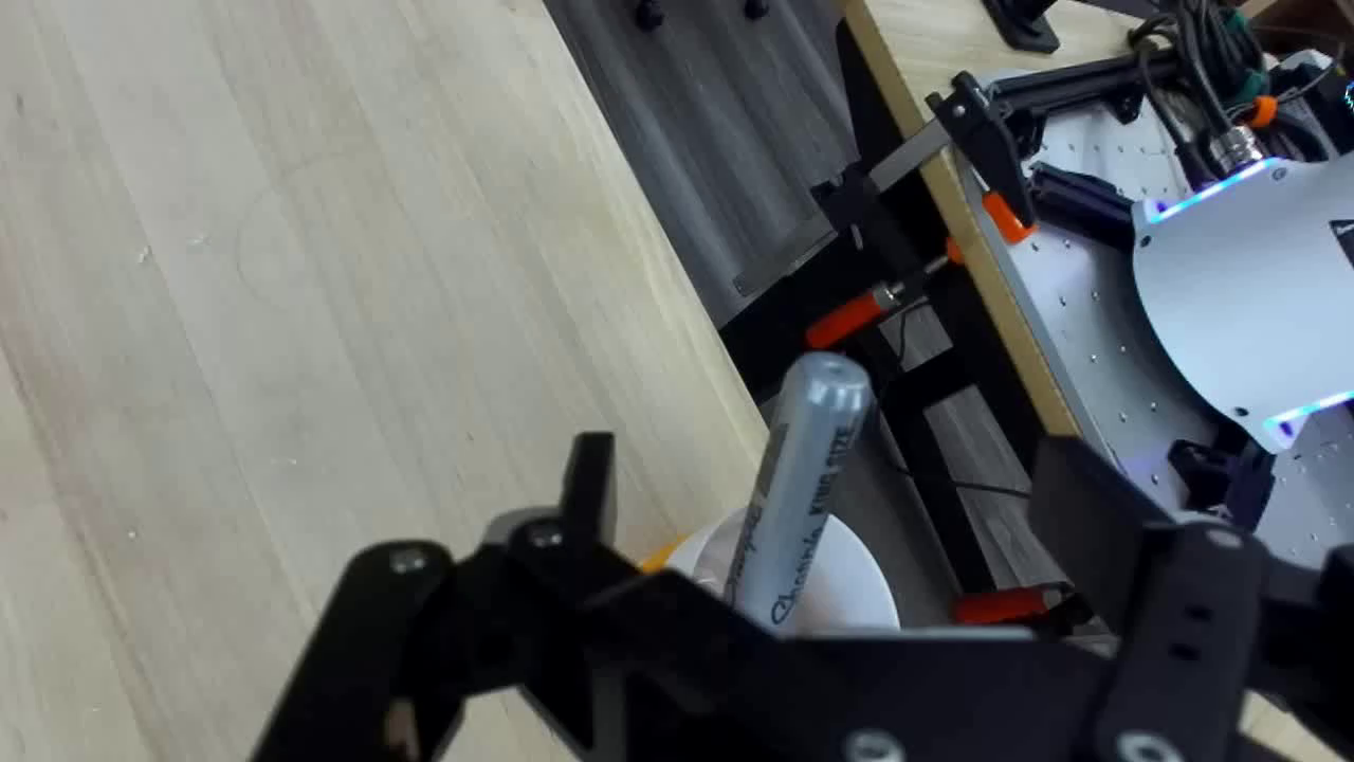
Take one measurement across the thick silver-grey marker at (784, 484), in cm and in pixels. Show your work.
True span ≈ 1.9 cm
Edges: (757, 474), (829, 501)
Apparent span = √((829 - 757)² + (501 - 474)²) = 77 px
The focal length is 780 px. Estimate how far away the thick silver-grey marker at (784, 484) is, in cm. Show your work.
Depth = focal length · true span / apparent span = 780 · 1.9 / 77 = 19.2 cm
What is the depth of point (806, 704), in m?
0.074
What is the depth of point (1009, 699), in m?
0.087
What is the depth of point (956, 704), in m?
0.085
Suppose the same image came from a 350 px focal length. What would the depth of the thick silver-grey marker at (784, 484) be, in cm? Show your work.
Depth = focal length · true span / apparent span = 350 · 1.9 / 77 = 8.6 cm
